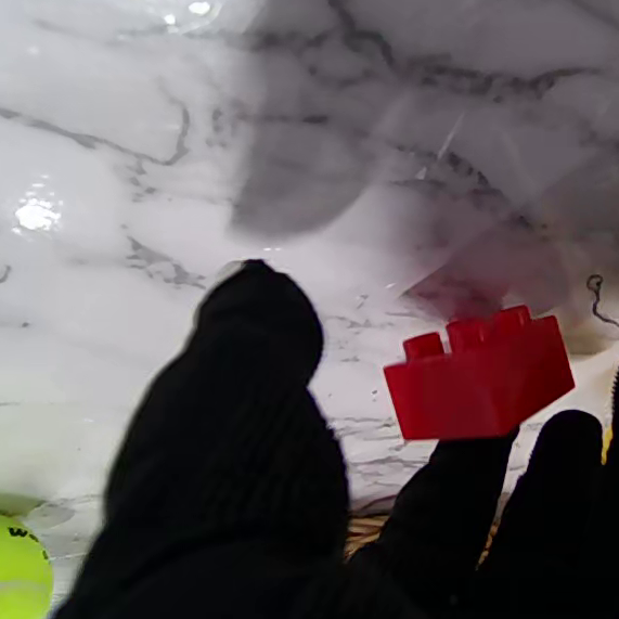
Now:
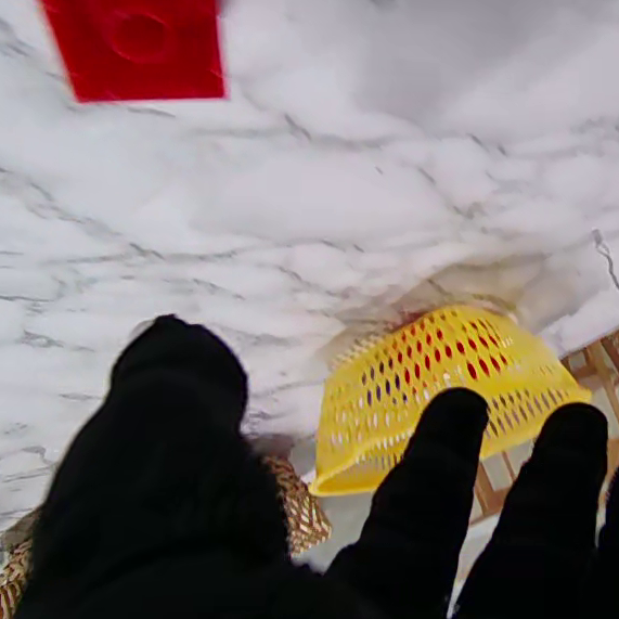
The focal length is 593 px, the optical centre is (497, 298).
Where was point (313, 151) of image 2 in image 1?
out of view
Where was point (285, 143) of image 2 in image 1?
out of view
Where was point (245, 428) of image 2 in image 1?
hidden
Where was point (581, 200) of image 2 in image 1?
out of view
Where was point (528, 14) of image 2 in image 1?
out of view
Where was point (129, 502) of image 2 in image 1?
on the gripper
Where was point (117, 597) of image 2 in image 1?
on the gripper
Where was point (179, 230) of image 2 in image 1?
out of view
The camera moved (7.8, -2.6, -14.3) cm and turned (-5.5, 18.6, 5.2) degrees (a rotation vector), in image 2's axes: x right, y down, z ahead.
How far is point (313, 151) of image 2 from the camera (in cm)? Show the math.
Match in image 1: out of view, so can't triangulate
Depth ~ 20.1 cm
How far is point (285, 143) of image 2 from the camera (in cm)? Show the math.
Match in image 1: out of view, so can't triangulate
Depth ~ 19.3 cm
